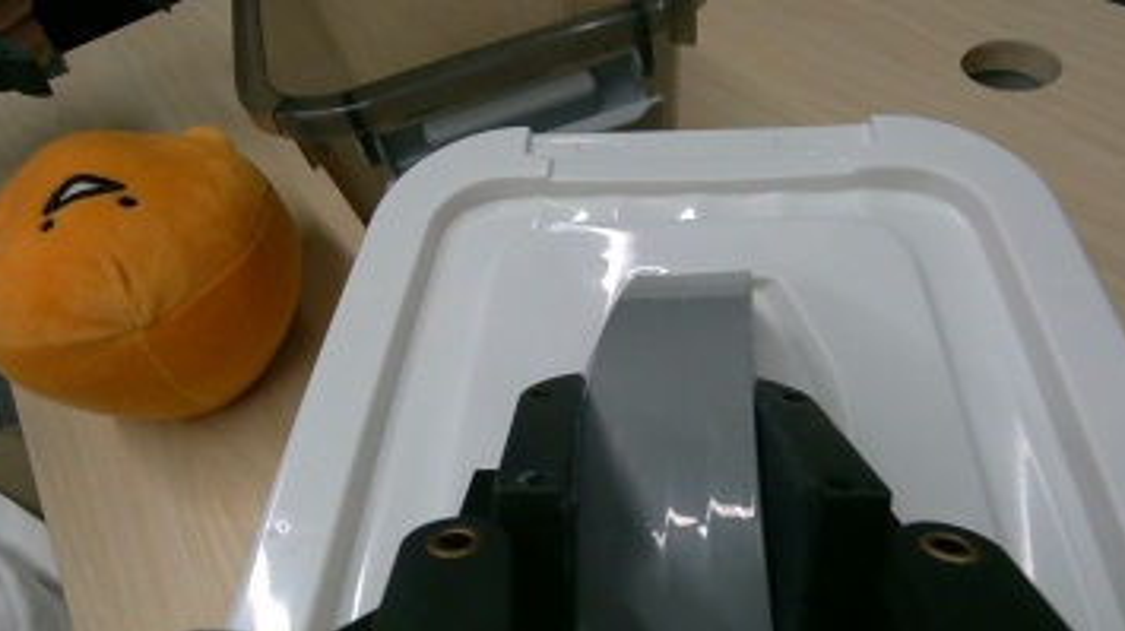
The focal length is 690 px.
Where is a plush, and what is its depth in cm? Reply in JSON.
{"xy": [128, 293], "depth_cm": 24.2}
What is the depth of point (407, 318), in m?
0.168
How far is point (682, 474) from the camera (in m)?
0.084
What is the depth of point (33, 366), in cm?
24.6
